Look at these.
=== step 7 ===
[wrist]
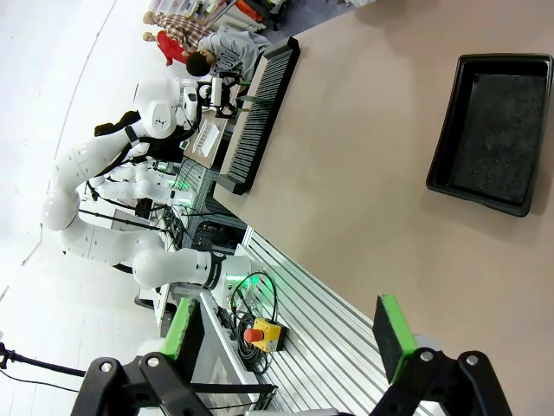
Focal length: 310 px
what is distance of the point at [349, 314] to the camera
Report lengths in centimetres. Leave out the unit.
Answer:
64.5
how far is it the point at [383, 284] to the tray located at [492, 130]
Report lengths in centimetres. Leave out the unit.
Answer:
24.7
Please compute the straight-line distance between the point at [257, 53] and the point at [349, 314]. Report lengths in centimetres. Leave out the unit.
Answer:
226.4
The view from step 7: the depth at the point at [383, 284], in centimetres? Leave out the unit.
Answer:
40.1
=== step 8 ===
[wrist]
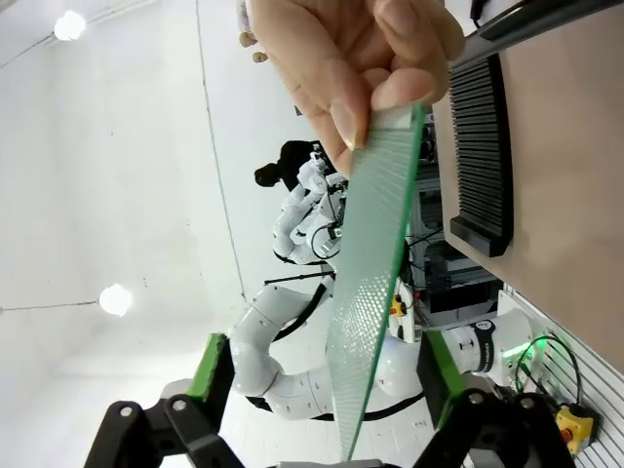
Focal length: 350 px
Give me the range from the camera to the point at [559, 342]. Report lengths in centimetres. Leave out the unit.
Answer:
58.6
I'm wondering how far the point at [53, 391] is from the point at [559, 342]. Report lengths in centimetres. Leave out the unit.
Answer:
558.7
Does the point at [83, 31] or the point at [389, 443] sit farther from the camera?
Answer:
point at [83, 31]
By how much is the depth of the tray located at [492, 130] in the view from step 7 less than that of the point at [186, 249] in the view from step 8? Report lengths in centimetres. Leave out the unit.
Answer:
488.1
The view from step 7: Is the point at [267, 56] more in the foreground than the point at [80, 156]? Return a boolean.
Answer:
False
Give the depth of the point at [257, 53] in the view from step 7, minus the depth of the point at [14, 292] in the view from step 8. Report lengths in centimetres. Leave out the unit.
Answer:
-126.9
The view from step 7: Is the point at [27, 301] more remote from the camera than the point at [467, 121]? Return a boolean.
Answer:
True
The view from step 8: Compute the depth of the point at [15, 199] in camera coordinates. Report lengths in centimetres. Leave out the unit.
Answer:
358.4
